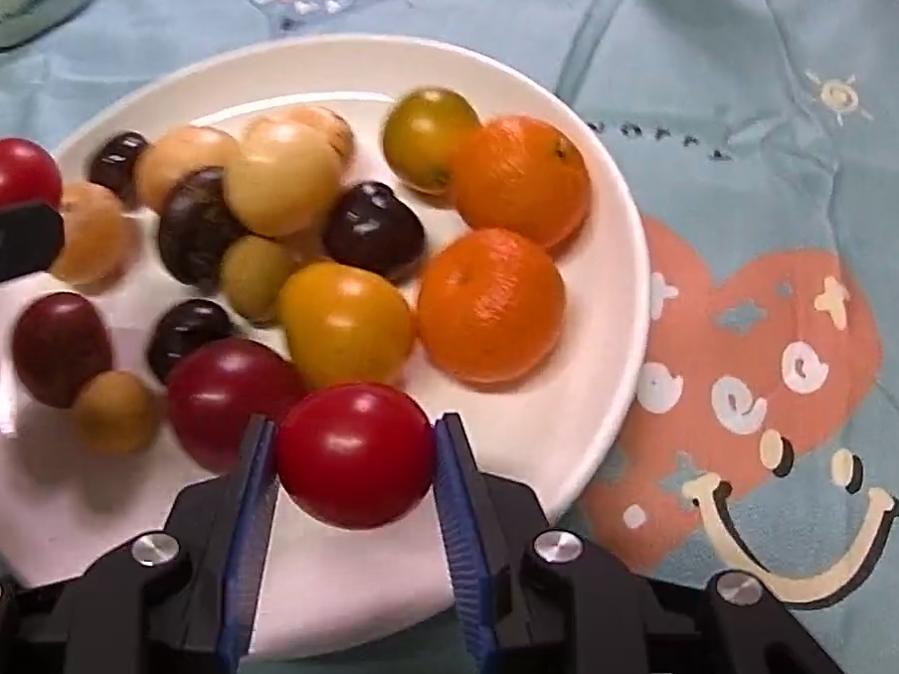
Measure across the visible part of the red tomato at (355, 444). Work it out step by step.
True span ~ 2.8 cm
Edges: (355, 384), (355, 528)
Span in the image = 528 - 384 = 144 px
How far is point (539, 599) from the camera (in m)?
0.07
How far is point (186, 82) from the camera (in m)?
0.27
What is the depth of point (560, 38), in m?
0.30
